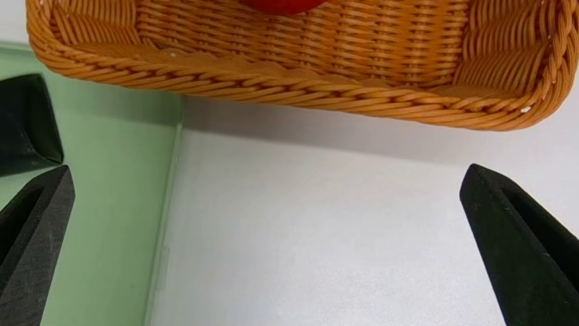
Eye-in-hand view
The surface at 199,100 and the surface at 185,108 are 1.1 cm apart.
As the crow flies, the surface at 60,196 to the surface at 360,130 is 27.7 cm.
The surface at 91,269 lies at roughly 34.8 cm from the camera.
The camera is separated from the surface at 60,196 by 10.5 cm.
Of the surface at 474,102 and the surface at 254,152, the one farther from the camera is the surface at 254,152.
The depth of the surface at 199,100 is 36.6 cm.
